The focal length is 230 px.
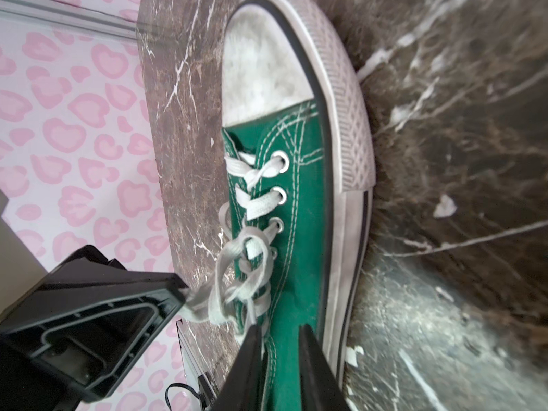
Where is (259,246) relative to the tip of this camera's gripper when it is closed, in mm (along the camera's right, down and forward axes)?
(-9, -31, 26)

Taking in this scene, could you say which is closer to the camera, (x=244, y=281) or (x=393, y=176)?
(x=393, y=176)

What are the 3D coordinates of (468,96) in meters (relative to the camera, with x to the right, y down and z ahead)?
(0.065, -0.034, 0.076)

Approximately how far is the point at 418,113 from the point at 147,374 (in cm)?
85.1

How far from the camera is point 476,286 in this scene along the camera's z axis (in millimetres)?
82

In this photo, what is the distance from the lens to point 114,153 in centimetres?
58.2

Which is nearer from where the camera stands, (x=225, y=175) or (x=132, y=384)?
(x=225, y=175)

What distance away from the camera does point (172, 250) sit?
56.5 centimetres

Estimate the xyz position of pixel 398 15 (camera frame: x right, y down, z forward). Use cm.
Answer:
(4.9, -7.0, 8.9)

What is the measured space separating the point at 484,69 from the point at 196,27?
27.2 cm

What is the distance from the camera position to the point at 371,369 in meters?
0.126

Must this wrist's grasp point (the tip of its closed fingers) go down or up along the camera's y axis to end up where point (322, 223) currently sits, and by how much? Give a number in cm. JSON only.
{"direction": "up", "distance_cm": 4.3}

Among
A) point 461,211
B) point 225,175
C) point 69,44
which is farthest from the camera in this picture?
point 69,44

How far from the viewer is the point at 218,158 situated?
255 mm

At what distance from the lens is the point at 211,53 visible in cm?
23.1

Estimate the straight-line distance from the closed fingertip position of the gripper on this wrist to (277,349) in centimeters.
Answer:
5.6

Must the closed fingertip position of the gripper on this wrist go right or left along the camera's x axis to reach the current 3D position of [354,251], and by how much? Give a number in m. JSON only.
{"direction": "right", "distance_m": 0.037}

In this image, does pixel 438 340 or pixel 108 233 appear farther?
pixel 108 233

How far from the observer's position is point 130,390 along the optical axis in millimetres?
635

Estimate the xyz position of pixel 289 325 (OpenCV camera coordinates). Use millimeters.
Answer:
(9, 64, 130)

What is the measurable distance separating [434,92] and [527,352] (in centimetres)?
8.8

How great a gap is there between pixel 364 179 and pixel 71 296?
154 mm

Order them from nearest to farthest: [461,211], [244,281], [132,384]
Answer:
[461,211]
[244,281]
[132,384]

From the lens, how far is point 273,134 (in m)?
0.104

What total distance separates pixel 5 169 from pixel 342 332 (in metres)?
0.701

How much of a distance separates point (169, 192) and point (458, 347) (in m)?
0.501

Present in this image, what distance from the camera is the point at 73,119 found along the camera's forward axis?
0.536m
